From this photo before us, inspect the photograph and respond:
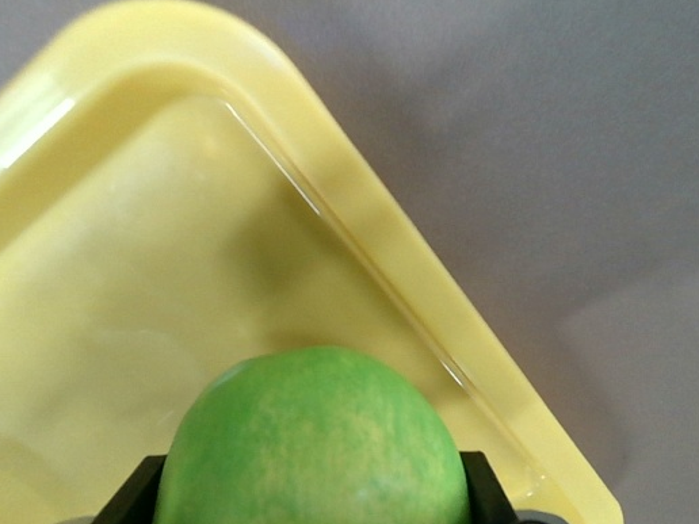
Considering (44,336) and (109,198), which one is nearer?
(109,198)

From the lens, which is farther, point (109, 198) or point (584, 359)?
point (584, 359)

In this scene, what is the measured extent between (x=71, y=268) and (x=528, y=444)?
0.159 metres

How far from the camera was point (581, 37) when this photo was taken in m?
0.145

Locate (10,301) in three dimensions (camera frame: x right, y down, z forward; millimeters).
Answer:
(-113, 13, 173)

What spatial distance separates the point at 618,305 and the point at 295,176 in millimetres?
123

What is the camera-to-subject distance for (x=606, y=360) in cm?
19.8

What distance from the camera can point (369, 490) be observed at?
0.358ft

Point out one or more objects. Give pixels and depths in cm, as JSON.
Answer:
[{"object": "apple", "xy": [314, 451], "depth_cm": 11.2}]

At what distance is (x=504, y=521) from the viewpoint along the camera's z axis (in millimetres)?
113

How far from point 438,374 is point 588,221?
7.4 centimetres

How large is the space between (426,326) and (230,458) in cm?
6.4

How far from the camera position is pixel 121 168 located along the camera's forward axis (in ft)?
0.499

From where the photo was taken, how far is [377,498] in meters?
0.109

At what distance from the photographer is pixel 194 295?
17.5cm

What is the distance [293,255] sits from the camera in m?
0.168

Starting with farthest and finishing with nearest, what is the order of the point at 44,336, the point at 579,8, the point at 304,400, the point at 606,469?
the point at 606,469
the point at 44,336
the point at 579,8
the point at 304,400

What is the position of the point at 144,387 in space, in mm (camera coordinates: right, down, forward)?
(-76, 47, 193)
